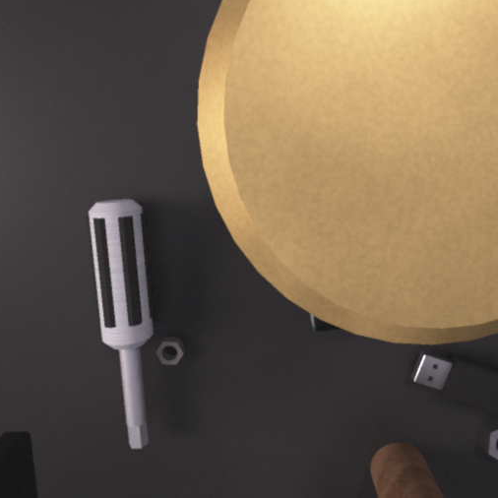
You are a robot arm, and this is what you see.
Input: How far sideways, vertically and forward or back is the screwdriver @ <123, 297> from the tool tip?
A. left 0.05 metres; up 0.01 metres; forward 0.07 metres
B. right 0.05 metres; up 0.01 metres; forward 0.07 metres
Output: A. left 0.05 metres; up 0.01 metres; forward 0.07 metres
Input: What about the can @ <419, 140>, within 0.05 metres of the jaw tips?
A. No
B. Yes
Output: A. No
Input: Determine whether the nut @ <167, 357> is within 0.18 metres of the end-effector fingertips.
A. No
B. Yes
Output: B. Yes
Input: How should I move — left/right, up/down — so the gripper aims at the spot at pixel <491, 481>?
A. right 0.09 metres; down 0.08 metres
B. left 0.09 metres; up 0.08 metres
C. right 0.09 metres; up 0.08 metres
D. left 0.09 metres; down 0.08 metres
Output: A. right 0.09 metres; down 0.08 metres
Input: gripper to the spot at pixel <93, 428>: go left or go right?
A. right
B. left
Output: B. left
